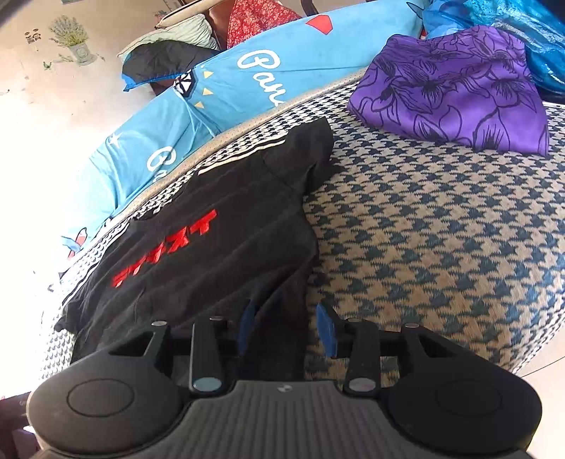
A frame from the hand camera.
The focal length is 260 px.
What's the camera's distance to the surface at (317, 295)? 8.1 in
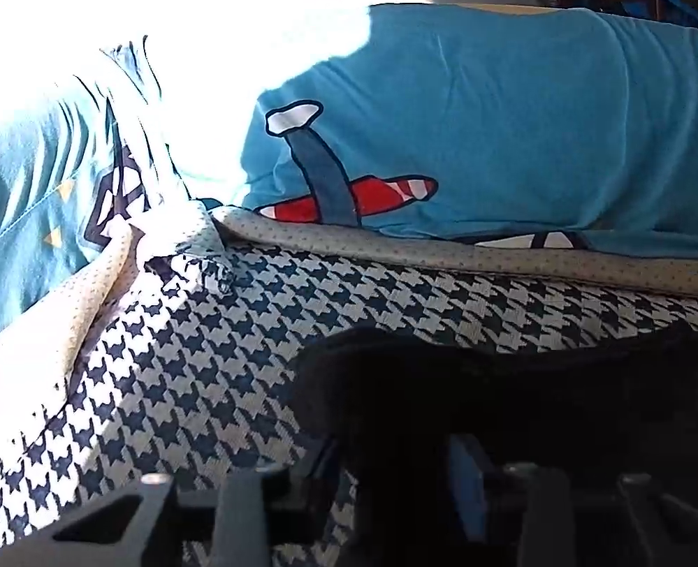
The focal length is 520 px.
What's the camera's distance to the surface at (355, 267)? 14.3 in
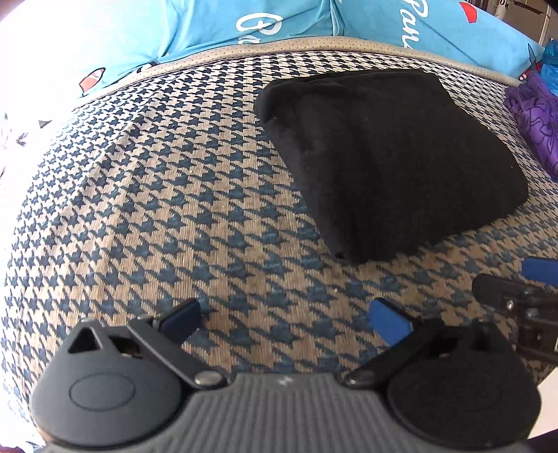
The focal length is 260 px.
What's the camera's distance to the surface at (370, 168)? 7.1 in
